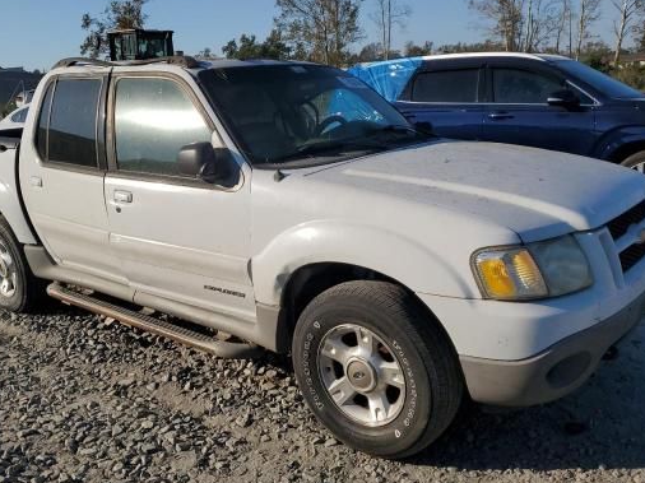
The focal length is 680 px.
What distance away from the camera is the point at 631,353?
161 inches

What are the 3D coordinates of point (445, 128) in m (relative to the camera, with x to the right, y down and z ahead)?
(1.39, -1.29, 7.86)

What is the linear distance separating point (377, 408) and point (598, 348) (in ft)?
3.22

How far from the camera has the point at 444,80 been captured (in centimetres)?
804

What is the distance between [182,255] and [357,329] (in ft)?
3.92

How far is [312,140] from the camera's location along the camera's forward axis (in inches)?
152

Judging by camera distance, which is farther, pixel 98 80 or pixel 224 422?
pixel 98 80

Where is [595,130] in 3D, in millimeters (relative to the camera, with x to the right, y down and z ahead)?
(2761, -1118, 7066)

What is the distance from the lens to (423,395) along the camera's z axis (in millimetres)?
2884

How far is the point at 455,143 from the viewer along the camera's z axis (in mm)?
4149

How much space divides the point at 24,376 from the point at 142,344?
30.6 inches

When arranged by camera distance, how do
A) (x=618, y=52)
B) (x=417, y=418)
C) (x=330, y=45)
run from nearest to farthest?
(x=417, y=418) → (x=330, y=45) → (x=618, y=52)

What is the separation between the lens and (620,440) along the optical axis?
324cm

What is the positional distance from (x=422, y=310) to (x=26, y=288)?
3477 millimetres

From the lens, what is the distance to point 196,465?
3.16m

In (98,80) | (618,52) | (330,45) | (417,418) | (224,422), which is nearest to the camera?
(417,418)

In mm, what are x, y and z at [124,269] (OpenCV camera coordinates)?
(-1237, 175, 4207)

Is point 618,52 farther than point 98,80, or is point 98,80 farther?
point 618,52

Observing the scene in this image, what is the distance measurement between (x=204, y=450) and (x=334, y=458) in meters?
0.64

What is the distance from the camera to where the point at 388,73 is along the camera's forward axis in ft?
28.1

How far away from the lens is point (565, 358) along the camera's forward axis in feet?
8.97

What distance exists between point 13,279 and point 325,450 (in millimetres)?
3223

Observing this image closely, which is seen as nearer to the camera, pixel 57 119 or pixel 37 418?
pixel 37 418
